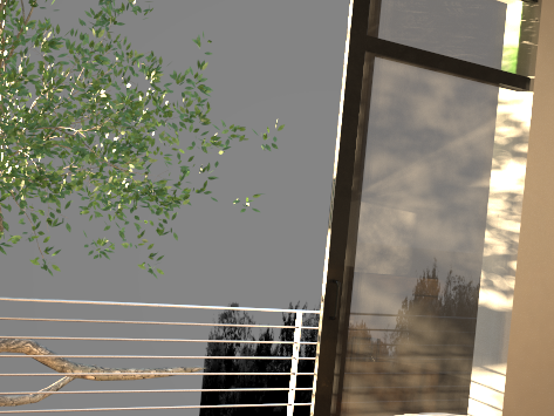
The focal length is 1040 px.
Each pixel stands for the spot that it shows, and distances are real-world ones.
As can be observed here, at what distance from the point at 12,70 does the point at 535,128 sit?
157 inches

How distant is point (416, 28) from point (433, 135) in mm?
479

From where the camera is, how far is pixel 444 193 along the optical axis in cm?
470

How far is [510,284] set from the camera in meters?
4.94

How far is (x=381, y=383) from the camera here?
14.9 feet

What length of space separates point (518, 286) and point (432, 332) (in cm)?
55

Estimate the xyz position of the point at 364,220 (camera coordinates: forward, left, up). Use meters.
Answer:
(4.47, -0.38, -0.06)

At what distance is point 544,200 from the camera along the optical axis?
5002 millimetres

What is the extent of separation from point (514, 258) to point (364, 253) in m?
0.90

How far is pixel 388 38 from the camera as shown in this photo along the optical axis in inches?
177

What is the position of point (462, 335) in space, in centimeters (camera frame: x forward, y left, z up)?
(478, -87, -60)

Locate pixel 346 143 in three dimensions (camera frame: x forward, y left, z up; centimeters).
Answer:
(440, -29, 27)

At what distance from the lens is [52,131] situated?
8043 millimetres

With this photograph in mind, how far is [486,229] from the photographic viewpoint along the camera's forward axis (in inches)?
191

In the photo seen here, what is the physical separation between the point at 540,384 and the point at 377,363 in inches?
40.3

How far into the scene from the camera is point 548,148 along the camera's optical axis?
5.00 meters

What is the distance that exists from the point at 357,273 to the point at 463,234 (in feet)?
2.05

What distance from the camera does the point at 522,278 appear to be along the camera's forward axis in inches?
194
